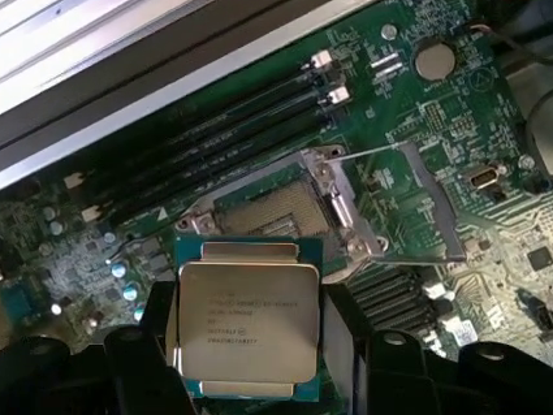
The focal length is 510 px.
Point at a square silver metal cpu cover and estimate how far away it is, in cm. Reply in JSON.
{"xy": [249, 306], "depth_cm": 13.8}
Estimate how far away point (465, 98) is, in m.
0.269
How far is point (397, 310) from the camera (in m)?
0.280
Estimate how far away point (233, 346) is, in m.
0.137
